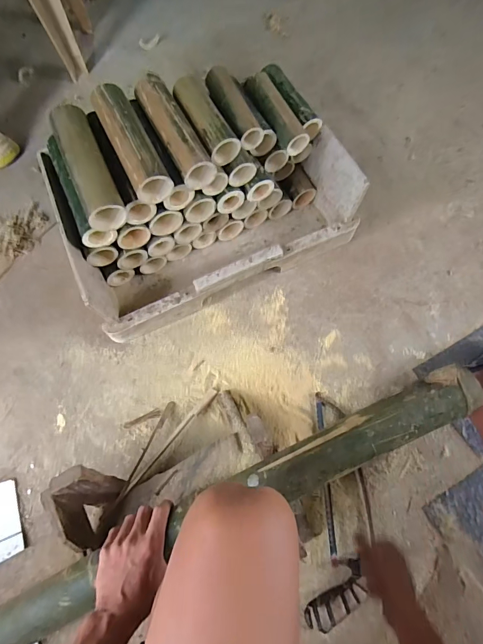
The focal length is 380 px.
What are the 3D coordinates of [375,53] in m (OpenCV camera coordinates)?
(0.421, -0.844, 1.205)

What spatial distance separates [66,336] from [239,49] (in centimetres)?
104.6

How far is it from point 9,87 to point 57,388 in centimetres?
90.3

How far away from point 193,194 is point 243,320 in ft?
0.944

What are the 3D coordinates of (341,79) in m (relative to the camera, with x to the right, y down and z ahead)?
(0.300, -0.723, 1.143)

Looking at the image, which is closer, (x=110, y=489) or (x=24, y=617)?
(x=24, y=617)

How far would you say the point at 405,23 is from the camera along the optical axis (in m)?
1.271

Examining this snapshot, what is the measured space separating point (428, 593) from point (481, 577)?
0.098m

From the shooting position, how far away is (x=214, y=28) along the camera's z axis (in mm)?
1259

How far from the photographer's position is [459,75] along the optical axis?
116.3 centimetres

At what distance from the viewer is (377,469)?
29.35 inches

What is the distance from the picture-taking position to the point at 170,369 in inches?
31.95

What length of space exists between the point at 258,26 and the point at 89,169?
3.209 ft

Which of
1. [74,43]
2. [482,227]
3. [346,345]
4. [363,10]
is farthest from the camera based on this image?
[363,10]

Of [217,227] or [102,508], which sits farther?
[217,227]

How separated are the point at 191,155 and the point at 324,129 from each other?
326 millimetres

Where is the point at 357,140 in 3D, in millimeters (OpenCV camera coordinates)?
(317, -495, 1043)

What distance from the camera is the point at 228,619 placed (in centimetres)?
31.9

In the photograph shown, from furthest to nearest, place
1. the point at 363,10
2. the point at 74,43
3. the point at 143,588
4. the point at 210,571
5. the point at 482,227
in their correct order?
the point at 363,10 > the point at 74,43 > the point at 482,227 > the point at 143,588 > the point at 210,571

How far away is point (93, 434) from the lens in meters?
0.772

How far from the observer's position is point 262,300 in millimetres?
873

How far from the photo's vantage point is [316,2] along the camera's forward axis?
1.280 metres

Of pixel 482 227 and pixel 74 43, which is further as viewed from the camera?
pixel 74 43
